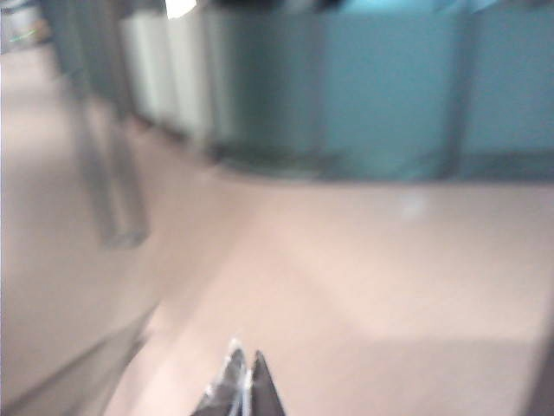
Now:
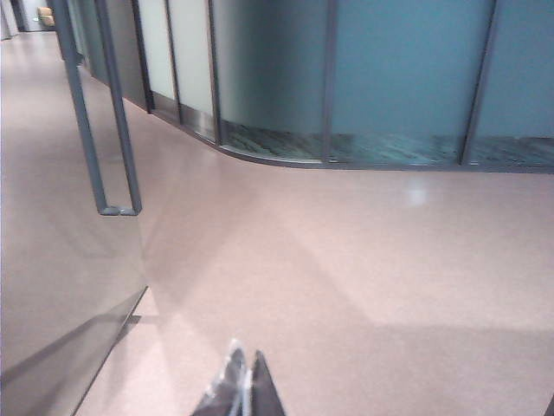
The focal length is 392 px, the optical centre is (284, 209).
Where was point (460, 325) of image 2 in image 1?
[450, 337]
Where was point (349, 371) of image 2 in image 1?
[346, 385]
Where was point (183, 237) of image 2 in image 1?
[186, 255]
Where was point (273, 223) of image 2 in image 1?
[273, 239]
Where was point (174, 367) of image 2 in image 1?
[183, 384]
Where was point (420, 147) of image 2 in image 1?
[413, 159]
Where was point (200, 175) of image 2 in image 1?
[201, 192]
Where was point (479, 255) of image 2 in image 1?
[469, 267]
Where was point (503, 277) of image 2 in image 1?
[492, 289]
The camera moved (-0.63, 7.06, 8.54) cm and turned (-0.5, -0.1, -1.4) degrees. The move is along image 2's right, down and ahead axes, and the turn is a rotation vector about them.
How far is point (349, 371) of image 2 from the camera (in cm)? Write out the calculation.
Match in image 1: (346, 385)
Lens distortion: small
With the camera's turn undone = (346, 385) rotated by (0.5, 0.1, 1.4) degrees = (342, 382)
Shift in y = 382 - 371 = 11 px
Pixels from centre = 382 - 209 = 173 px
Depth = (focal length * move down - pixels from centre * move ahead) / shift = (392 * 7.06 - 173 * 8.54) / 11 = (2767.52 - 1477.42) / 11 = 1290.1 / 11 = 117.3 cm
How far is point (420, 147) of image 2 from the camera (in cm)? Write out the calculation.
Match in image 1: (413, 159)
Lens distortion: small
With the camera's turn undone = (413, 159) rotated by (0.5, 0.1, 1.4) degrees = (415, 159)
Shift in y = 159 - 147 = 12 px
Pixels from centre = 159 - 209 = -50 px
Depth = (focal length * move down - pixels from centre * move ahead) / shift = (392 * 7.06 - (-50) * 8.54) / 12 = (2767.52 - (-427)) / 12 = 3194.52 / 12 = 266.2 cm
